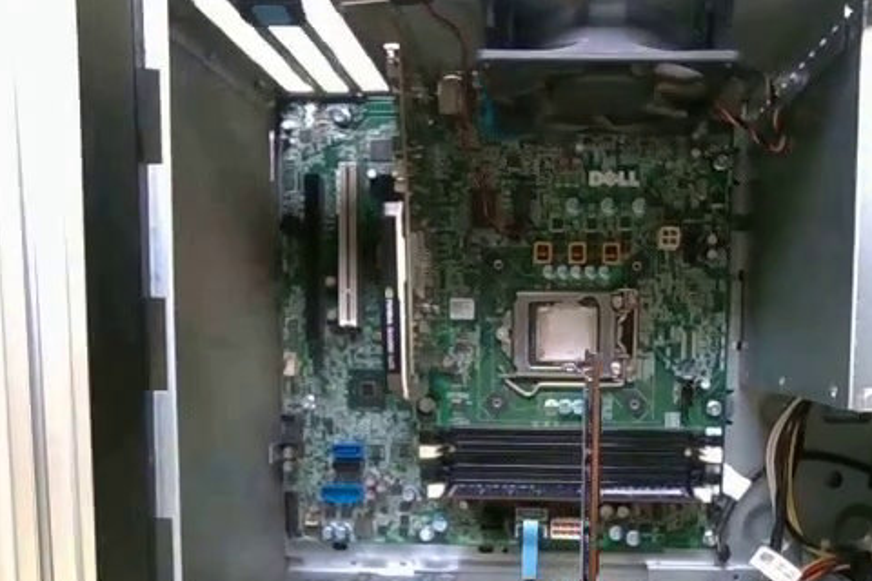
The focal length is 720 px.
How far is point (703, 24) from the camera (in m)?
0.246
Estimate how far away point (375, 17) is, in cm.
28.3
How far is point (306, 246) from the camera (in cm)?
38.7
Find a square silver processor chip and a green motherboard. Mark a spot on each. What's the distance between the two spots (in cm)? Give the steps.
Square silver processor chip: at (564, 331), depth ≈ 38.7 cm
Green motherboard: at (556, 249), depth ≈ 38.8 cm
Difference in the image plane ≈ 4.4 cm
Depth difference = 38.8 − 38.7 = 0.1 cm
Total distance = √(difference in the image plane² + depth difference²) = √(4.4² + 0.1²) = 4.4 cm
